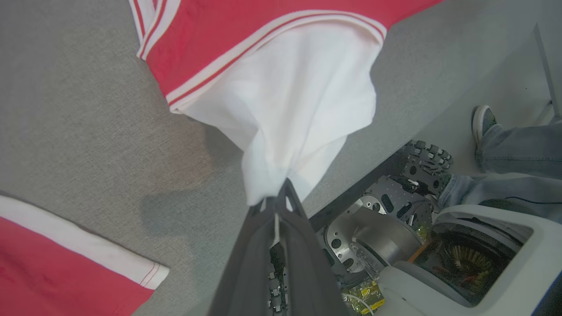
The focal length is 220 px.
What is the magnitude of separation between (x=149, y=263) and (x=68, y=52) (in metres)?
0.208

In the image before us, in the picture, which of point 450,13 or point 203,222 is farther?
point 450,13

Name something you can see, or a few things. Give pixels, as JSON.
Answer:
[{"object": "white band", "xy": [76, 237]}]

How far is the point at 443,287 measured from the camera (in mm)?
289

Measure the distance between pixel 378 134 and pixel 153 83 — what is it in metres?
0.281

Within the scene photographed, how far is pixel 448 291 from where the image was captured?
0.283 meters

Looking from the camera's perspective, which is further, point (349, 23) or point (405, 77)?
point (405, 77)

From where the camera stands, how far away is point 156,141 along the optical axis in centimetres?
20.2

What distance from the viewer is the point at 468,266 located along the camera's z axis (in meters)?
0.324

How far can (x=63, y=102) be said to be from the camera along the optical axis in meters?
0.176

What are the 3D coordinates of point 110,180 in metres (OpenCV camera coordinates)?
(-0.154, 0.024, 0.194)

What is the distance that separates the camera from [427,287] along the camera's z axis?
0.964 feet

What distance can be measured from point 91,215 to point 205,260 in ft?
0.390

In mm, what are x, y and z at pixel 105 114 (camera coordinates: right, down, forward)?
(-154, -36, 186)

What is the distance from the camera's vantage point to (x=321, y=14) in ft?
0.404

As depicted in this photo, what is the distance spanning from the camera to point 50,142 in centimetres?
17.6

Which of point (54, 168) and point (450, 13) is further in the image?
point (450, 13)

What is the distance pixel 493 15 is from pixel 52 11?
63.6cm
